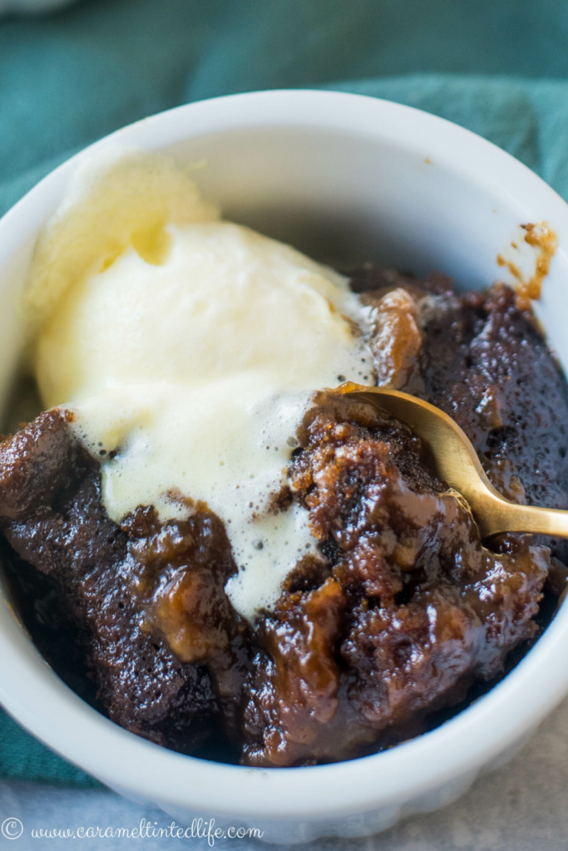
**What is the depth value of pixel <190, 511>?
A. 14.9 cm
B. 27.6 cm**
A

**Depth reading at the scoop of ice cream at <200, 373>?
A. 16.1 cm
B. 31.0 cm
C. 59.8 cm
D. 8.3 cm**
A

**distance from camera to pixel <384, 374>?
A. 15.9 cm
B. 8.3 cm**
A

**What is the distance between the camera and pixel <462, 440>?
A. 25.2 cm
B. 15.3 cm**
B

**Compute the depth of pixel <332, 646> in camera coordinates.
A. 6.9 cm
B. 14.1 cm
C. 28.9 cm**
B

